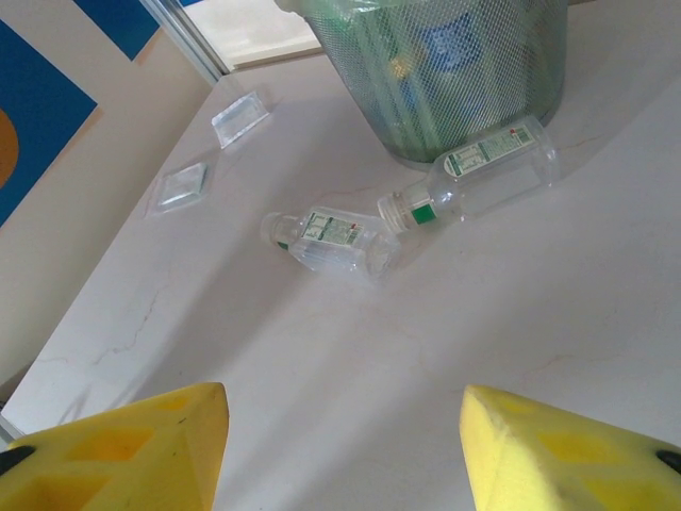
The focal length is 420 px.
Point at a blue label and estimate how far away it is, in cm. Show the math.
Location: (452, 45)
Endpoints: (429, 53), (475, 36)
Size in pixels = √((475 - 429)² + (53 - 36)²) = 49 px
Real size ≈ 3.7 cm
Distance from the camera = focal length × real size / size in pixels = 420 × 3.7 / 49 = 31.7 cm
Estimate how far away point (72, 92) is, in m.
0.687
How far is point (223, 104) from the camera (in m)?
0.790
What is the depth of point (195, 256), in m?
0.585
